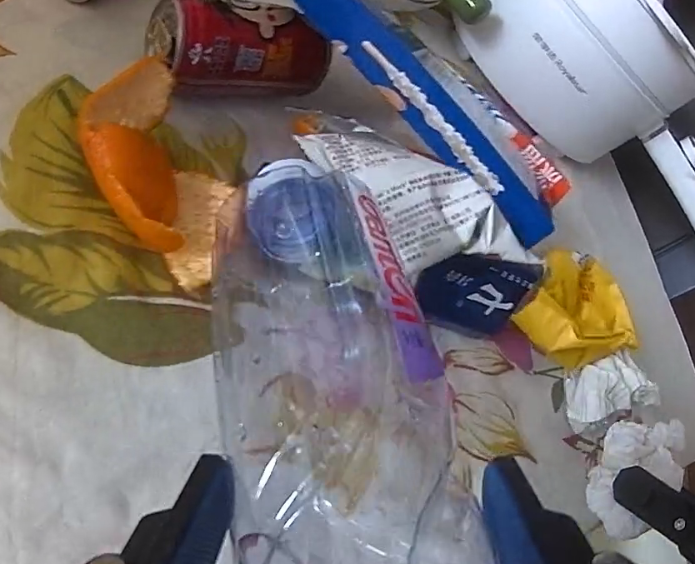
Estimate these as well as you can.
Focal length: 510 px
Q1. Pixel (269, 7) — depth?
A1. It's about 9.0 inches away.

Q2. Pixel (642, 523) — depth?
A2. It's about 7.2 inches away.

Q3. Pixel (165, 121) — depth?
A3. It's about 9.0 inches away.

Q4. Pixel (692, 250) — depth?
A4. It's about 22.9 inches away.

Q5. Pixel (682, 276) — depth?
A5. It's about 23.2 inches away.

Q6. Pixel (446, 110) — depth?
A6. It's about 8.8 inches away.

